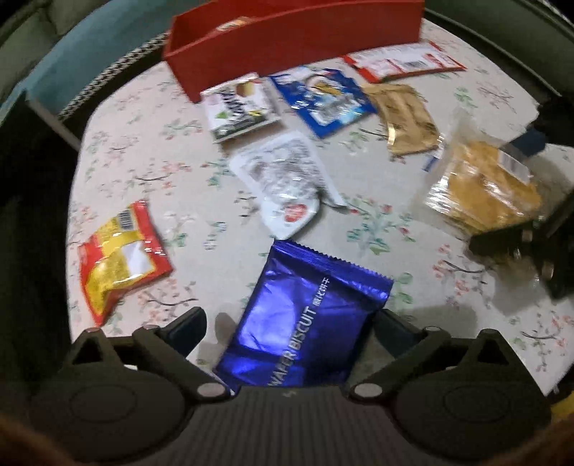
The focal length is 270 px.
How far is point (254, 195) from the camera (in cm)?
19.1
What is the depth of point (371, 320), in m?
0.136
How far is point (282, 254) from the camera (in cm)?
15.5
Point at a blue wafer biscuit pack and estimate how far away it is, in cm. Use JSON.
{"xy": [305, 315], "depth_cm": 14.1}
